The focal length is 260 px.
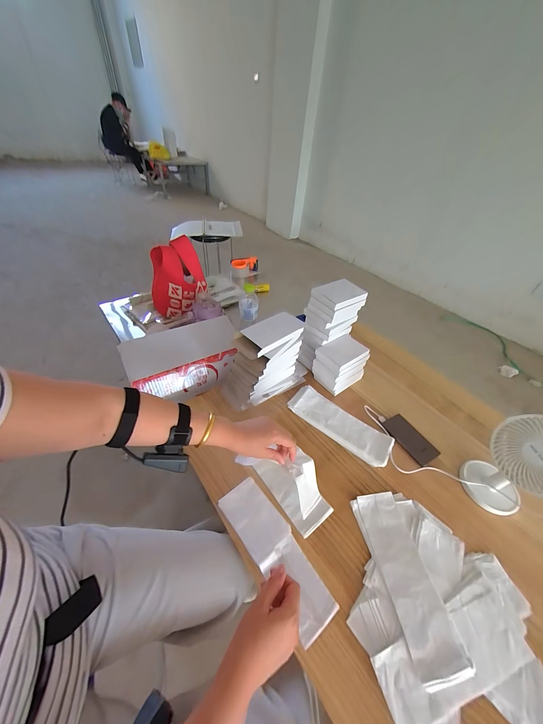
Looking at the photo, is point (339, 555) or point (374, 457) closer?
point (339, 555)

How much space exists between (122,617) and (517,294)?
251.6cm

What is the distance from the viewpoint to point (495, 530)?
20.60 inches

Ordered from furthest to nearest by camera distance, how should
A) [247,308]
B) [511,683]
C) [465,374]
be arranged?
[465,374]
[247,308]
[511,683]

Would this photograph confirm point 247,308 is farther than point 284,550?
Yes

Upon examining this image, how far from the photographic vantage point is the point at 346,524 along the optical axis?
510mm

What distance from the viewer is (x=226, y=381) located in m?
0.706

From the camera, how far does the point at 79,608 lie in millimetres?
314

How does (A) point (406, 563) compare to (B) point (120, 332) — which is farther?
(B) point (120, 332)

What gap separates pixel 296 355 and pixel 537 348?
2.029 meters

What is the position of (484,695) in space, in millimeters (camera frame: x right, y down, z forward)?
(300, 470, 366)

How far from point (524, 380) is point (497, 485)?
147.9 centimetres

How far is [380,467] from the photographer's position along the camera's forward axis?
596 mm

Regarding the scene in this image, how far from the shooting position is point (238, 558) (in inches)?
17.82

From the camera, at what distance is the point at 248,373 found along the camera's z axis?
618 mm

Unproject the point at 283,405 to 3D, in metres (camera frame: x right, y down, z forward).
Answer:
(0.032, 0.119, 0.707)

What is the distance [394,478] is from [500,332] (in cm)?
202.4

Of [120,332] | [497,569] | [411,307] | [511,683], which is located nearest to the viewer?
[511,683]

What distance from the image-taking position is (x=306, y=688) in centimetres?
41.0

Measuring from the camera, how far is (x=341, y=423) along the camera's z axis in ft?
2.174

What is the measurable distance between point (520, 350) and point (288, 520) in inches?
84.10

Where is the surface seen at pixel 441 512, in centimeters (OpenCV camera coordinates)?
(35.1, 31.1, 53.7)

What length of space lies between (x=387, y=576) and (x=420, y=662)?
98 millimetres
